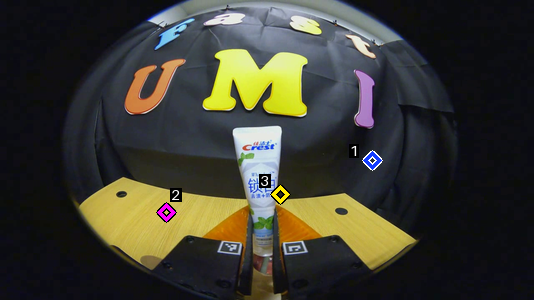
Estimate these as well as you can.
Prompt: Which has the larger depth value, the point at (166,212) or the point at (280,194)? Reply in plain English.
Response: The point at (280,194) is further.

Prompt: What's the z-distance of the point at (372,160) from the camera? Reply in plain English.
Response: Close to 21.2 in.

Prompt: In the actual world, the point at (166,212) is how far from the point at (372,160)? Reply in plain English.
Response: 35.9 in

